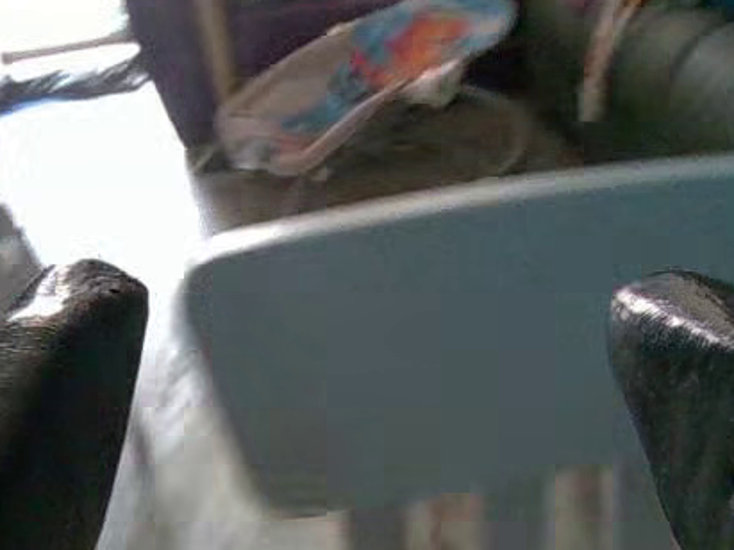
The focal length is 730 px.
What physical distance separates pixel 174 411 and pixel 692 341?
1.050m

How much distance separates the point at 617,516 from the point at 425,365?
0.606ft

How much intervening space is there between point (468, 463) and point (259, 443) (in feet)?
0.404

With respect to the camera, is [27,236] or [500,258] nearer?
[500,258]

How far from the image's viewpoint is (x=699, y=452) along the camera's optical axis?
8.2 cm

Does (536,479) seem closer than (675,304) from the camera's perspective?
No

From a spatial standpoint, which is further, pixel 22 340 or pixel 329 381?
pixel 329 381

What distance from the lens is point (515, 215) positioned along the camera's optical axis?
1.210 ft

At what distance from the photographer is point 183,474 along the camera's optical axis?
3.221 ft

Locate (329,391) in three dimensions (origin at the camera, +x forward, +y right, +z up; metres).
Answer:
(0.392, -0.020, -0.062)

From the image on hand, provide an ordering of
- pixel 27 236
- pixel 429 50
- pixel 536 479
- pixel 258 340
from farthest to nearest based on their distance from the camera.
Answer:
pixel 429 50
pixel 27 236
pixel 536 479
pixel 258 340

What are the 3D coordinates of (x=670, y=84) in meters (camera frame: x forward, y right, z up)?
(1.095, 0.449, 0.282)

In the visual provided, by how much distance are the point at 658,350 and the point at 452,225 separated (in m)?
0.278

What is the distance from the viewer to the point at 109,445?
0.289 feet

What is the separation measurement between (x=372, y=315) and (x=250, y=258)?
0.229 ft

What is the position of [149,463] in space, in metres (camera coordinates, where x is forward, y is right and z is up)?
(0.996, -0.300, -0.259)

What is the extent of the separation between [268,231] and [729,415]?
0.304 meters

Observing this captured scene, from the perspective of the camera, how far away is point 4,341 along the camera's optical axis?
0.071m

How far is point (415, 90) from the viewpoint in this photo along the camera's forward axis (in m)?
1.281

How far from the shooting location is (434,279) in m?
0.376

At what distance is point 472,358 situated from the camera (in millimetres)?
399

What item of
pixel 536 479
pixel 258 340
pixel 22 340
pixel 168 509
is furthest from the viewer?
pixel 168 509

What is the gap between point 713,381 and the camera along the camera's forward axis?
0.080 metres
